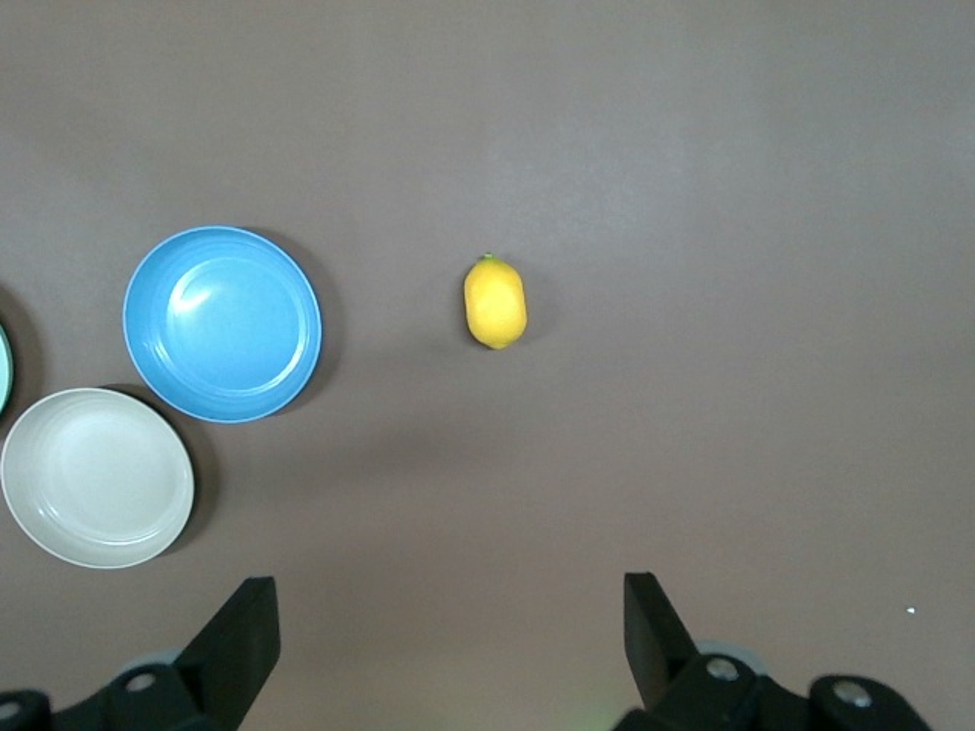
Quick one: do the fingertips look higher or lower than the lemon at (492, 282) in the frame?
The fingertips are lower in the frame.
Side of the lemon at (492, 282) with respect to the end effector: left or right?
Going by the photo, right.
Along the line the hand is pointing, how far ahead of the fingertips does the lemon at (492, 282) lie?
0.404 m along the approach axis.
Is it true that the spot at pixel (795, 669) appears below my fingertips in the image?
Yes.
